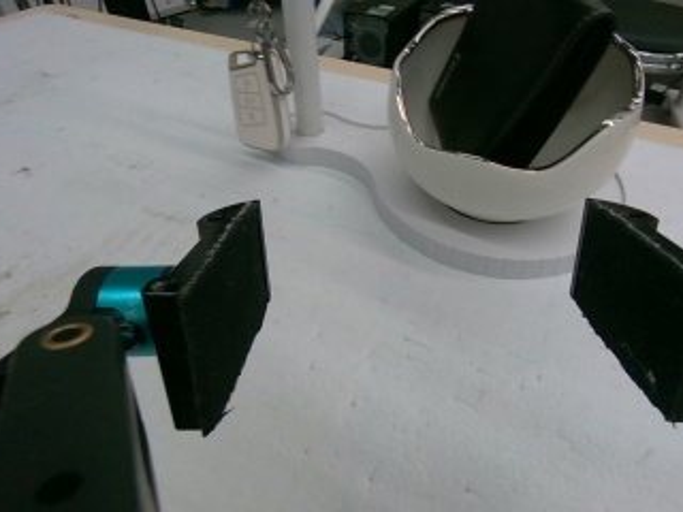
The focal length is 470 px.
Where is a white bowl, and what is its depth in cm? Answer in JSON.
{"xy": [513, 176], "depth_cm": 22.1}
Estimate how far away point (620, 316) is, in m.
0.10
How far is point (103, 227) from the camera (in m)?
0.28
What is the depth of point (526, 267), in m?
0.26
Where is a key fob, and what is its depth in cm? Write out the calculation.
Pixel: (257, 101)
Edges: (255, 52), (264, 147)
Size in the image = √((264 − 255)² + (147 − 52)²) = 95 px
Physical size ≈ 6.2 cm
Depth = focal length × physical size / size in the image = 470 × 6.2 / 95 = 30.7 cm
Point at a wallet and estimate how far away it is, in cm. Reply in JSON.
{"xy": [517, 73], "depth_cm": 21.8}
